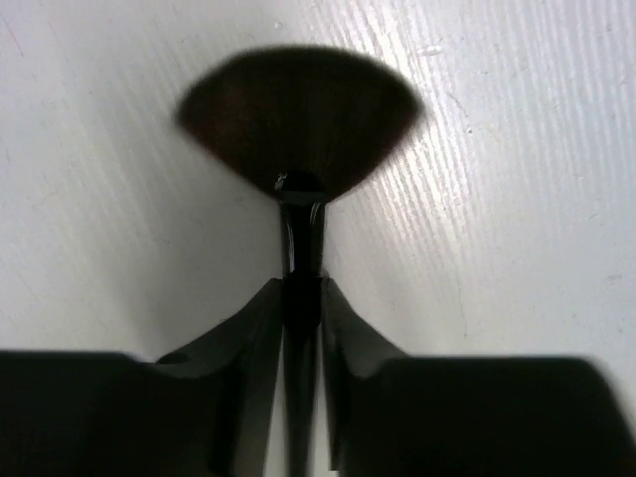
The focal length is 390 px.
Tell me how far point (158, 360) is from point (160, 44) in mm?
102

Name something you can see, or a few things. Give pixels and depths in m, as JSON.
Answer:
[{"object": "black fan-shaped brush", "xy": [299, 123], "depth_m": 0.123}]

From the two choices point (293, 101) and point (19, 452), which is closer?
point (19, 452)

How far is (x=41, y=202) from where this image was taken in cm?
13.8

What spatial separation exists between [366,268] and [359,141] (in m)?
0.047

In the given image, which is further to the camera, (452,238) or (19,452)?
(452,238)

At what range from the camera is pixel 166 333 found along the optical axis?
0.152 meters

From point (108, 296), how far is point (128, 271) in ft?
0.044

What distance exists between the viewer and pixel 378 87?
0.124m

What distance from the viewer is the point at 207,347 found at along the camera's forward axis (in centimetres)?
8.3

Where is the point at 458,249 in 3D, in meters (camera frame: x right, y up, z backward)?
(0.052, -0.002, -0.144)

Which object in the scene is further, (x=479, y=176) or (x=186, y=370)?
(x=479, y=176)

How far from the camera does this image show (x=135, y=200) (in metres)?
0.138

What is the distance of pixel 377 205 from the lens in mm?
139

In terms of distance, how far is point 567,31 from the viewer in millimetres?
124

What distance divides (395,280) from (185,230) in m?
0.080

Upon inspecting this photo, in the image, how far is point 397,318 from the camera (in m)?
0.151

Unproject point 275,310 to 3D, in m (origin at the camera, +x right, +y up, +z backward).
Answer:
(-0.015, -0.023, -0.133)
